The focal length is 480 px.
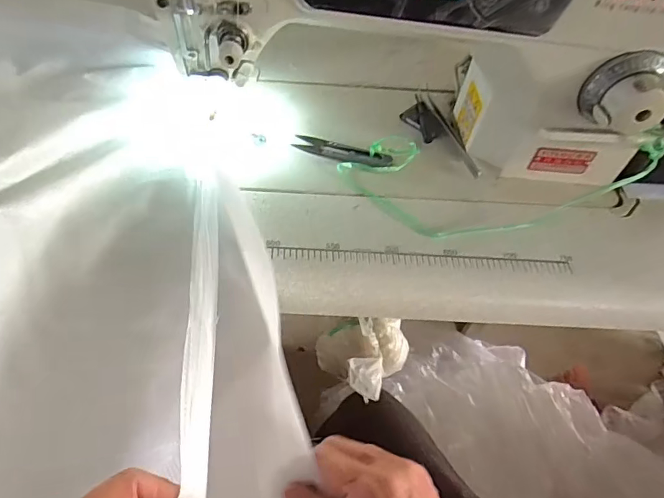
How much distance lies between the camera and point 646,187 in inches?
18.57

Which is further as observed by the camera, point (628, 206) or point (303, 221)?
point (628, 206)

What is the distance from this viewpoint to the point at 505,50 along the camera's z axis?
1.306ft

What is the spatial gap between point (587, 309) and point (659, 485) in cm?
54.1

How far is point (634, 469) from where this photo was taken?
782mm

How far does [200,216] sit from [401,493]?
23.5 centimetres

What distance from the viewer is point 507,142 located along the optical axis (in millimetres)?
443

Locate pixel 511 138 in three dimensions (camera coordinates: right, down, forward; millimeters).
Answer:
(159, -99, 439)

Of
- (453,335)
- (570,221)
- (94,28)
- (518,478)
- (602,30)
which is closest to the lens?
(602,30)

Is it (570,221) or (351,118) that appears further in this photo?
(351,118)

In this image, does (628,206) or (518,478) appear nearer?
(628,206)

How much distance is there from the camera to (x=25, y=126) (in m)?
0.40

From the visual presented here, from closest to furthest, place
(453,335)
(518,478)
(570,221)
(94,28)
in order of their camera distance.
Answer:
(570,221) < (94,28) < (518,478) < (453,335)

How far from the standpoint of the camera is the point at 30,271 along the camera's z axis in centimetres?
32.9

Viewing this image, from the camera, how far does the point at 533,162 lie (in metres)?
0.45

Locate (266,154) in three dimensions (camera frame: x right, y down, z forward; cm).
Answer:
(-6.4, -9.0, 45.4)

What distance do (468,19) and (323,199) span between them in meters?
0.18

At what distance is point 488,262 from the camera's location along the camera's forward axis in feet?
1.33

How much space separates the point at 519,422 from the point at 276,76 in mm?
627

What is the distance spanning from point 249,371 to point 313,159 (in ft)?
0.74

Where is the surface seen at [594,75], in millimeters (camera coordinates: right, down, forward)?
(203, -136, 389)

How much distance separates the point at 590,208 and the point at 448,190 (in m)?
0.13

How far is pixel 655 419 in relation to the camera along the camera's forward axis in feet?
2.94
